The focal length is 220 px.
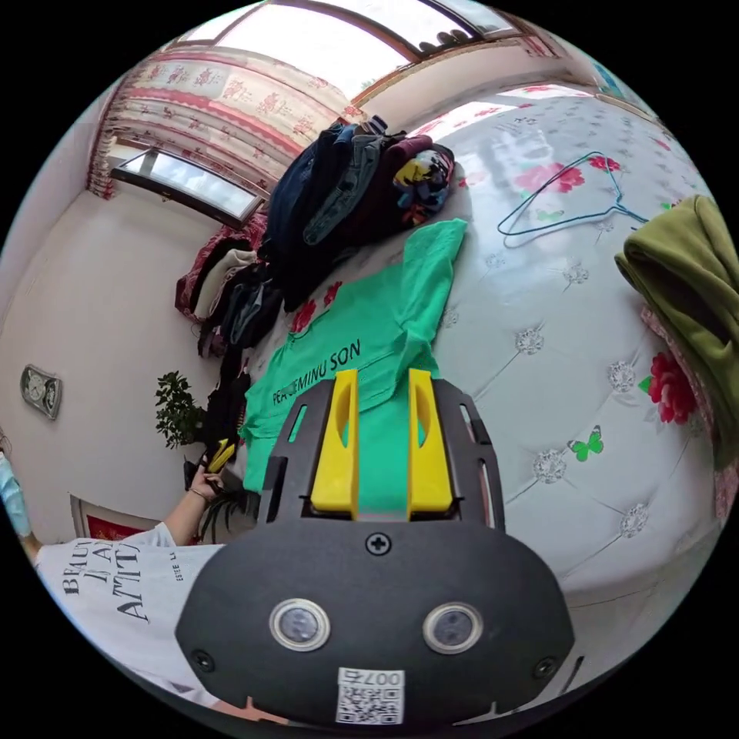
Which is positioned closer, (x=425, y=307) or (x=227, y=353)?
(x=425, y=307)

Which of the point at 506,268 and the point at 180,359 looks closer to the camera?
the point at 506,268

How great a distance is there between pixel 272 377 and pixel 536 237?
2.749 ft

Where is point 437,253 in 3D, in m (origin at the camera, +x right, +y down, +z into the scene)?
(0.119, -0.216, 0.332)

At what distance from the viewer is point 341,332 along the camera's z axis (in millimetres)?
524

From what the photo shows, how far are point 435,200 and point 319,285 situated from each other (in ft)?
1.649

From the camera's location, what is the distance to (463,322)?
30.6 cm

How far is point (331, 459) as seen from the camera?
0.238 feet

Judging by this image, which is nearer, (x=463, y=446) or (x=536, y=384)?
(x=463, y=446)

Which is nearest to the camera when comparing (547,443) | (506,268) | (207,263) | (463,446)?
(463,446)

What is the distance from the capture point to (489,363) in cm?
26.2

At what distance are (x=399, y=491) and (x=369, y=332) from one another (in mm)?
306

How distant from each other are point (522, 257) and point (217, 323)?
1296 millimetres

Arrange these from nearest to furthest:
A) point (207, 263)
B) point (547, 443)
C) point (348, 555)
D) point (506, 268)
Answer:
point (348, 555) < point (547, 443) < point (506, 268) < point (207, 263)

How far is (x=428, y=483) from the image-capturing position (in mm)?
63

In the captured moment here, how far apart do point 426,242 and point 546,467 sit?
0.404 m

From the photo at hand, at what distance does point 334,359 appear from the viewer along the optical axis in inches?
19.80

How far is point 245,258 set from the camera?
34.58 inches

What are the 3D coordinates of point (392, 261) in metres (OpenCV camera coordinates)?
(0.056, -0.287, 0.491)

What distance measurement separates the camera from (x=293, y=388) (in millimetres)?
606

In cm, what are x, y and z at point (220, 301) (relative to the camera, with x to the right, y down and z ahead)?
(-73.0, -37.0, 87.4)

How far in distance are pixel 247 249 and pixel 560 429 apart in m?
1.349

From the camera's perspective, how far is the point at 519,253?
0.868 ft
